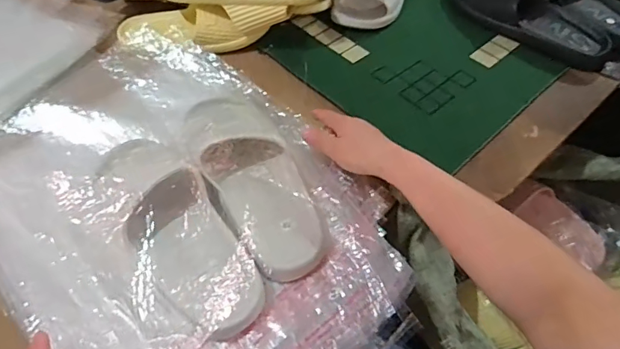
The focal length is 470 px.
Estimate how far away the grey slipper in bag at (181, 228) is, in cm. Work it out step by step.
Opposite edges: (122, 143), (240, 332)
Physical size ≈ 23.5 cm
Apparent size = sqrt((240 - 122)^2 + (332 - 143)^2) = 223 px
Distance from the camera = focal length * physical size / apparent size = 470 * 23.5 / 223 = 49.5 cm
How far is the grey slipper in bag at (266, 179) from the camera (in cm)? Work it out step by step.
Opposite edges: (210, 99), (302, 277)
Physical size ≈ 23.5 cm
Apparent size = sqrt((302 - 210)^2 + (277 - 99)^2) = 200 px
Distance from the camera = focal length * physical size / apparent size = 470 * 23.5 / 200 = 55.2 cm
